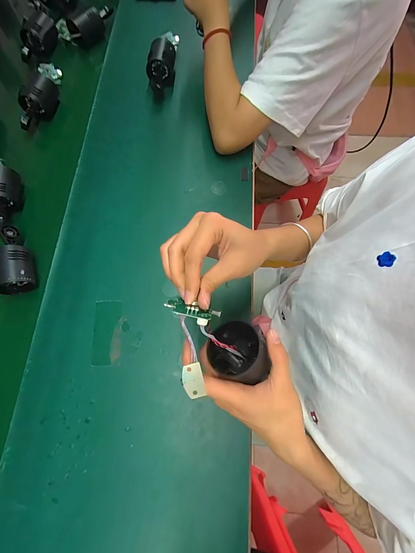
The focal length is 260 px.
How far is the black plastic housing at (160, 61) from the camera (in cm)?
54.6
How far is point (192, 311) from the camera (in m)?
0.227
